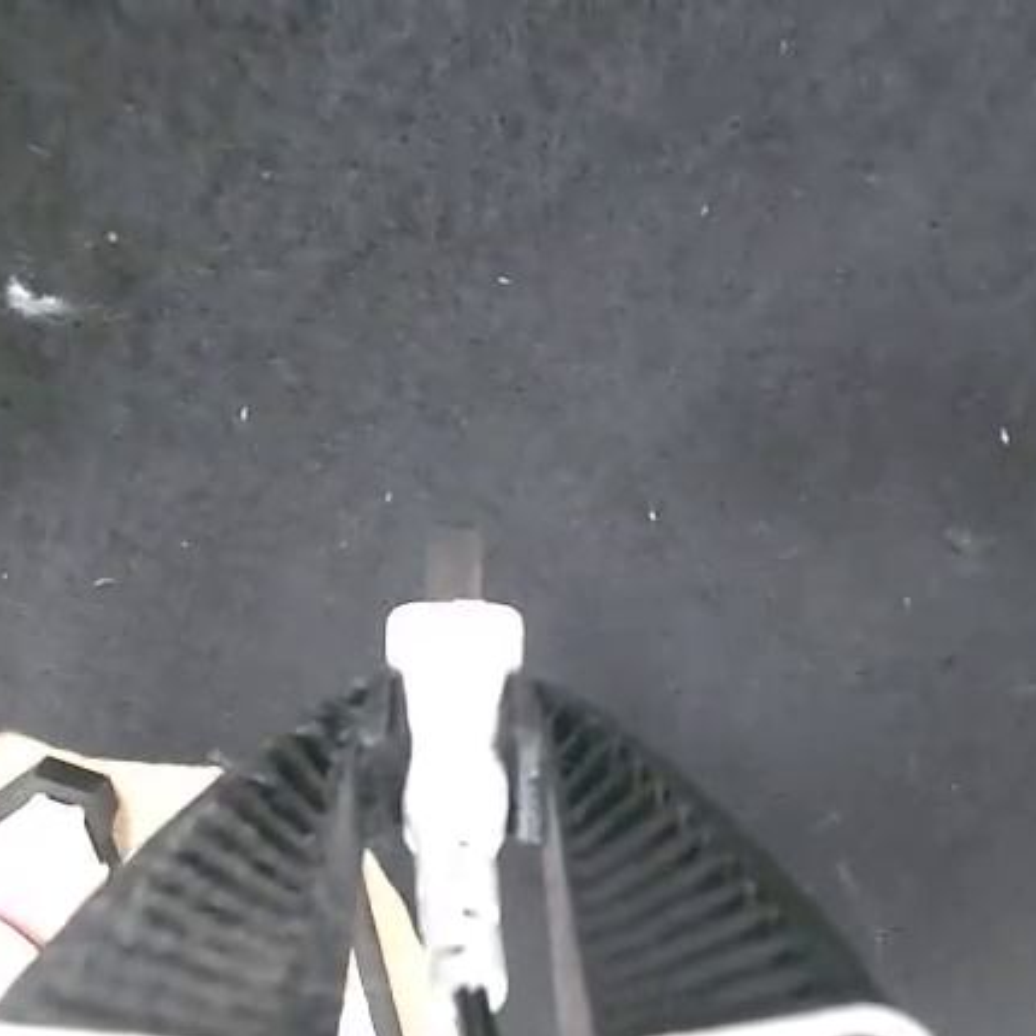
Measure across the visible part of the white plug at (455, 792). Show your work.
Real span ~ 4.3 cm
Edge pixels: (455, 601), (455, 989)
Span in pixels = 989 - 601 = 388 px
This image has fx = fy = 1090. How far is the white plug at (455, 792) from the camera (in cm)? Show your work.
Distance from the camera = focal length * real span / span in pixels = 1090 * 4.3 / 388 = 12.1 cm
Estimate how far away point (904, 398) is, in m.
0.175
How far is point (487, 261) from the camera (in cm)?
16.7
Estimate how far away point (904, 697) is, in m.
0.199
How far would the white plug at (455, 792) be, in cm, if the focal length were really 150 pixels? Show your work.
Distance from the camera = focal length * real span / span in pixels = 150 * 4.3 / 388 = 1.7 cm
